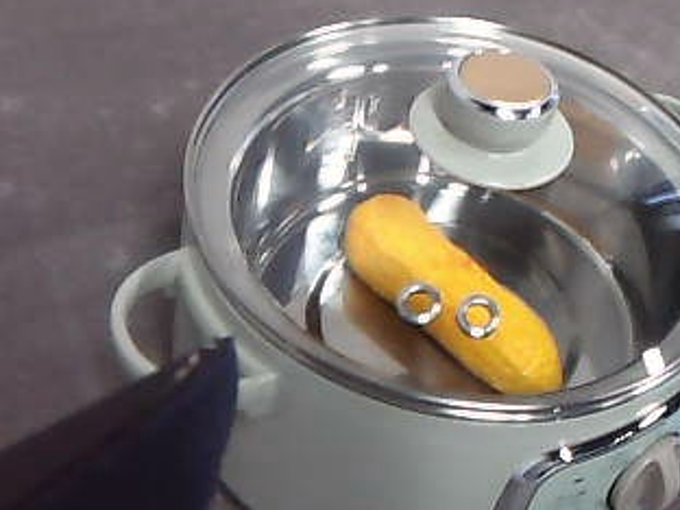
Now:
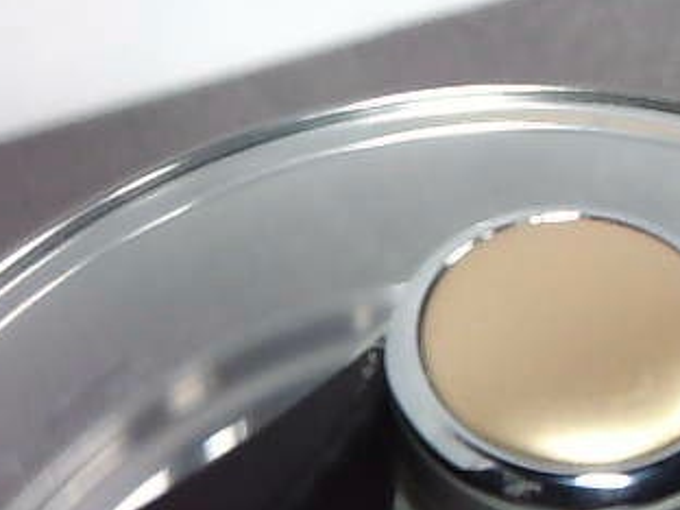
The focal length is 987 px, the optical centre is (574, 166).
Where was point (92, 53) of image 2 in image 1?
out of view
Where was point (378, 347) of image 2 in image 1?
moved
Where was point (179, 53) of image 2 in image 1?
out of view
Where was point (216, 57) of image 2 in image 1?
out of view
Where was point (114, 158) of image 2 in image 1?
out of view
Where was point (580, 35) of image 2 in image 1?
out of view
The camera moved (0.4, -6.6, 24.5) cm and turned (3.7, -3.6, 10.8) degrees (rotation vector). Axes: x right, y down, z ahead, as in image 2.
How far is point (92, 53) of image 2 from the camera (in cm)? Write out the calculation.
Same point in image 1: out of view, so can't triangulate
Depth ≈ 57.7 cm
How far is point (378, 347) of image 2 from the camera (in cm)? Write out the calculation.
Same point in image 1: it moved, so can't triangulate
Depth ≈ 12.4 cm
